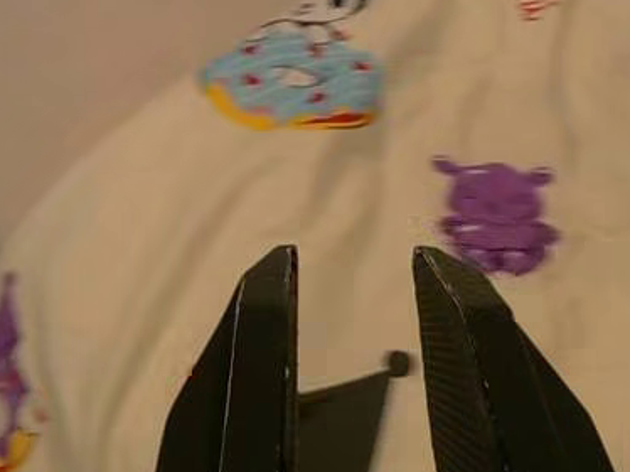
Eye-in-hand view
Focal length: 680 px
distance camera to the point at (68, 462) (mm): 430
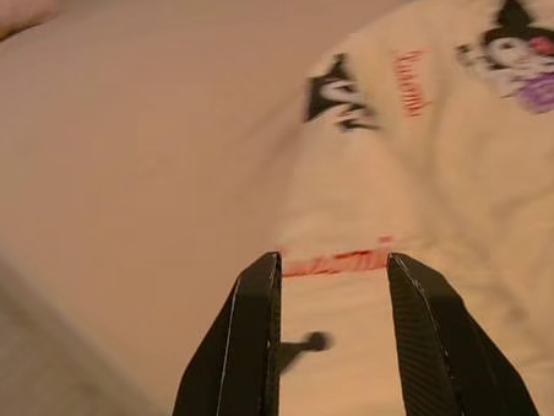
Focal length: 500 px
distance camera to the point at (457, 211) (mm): 548
